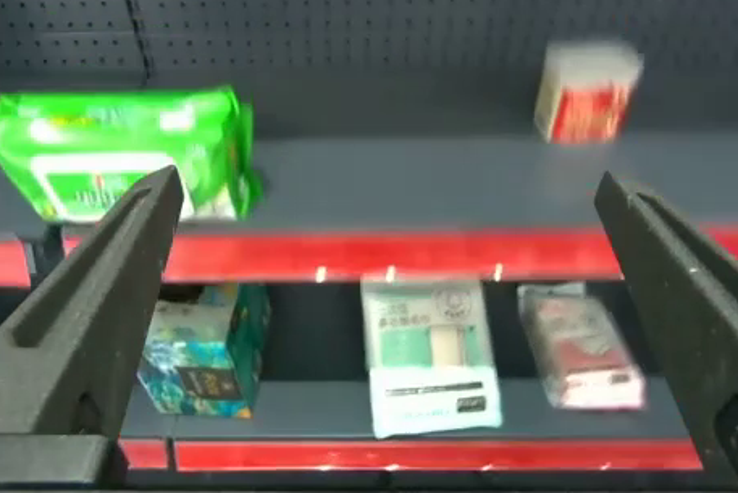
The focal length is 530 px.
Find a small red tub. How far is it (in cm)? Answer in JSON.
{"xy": [588, 89], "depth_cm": 50.1}
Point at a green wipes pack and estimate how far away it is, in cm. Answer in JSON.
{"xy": [113, 154], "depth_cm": 39.8}
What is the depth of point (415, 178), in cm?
49.8
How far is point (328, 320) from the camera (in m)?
0.89
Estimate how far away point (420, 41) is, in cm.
65.9
